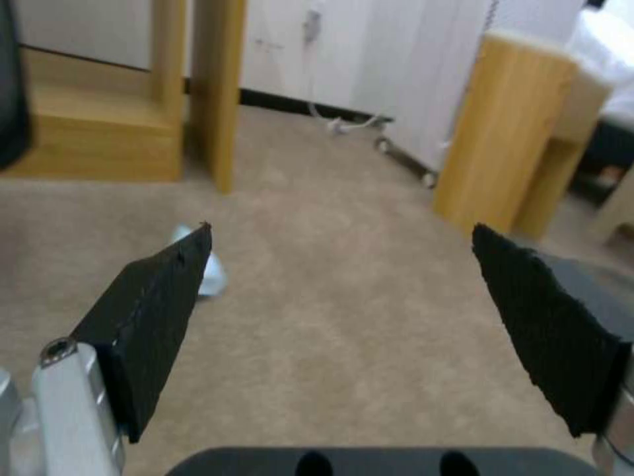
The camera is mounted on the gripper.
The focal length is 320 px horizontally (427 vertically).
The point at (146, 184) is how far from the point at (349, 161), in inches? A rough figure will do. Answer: 27 in
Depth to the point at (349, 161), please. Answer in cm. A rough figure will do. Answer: 116 cm
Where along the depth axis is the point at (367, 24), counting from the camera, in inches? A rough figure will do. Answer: 59 in
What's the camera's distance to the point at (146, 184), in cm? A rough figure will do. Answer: 67 cm
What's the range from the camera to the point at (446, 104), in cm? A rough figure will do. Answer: 111 cm
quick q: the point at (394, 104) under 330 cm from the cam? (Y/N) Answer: Y
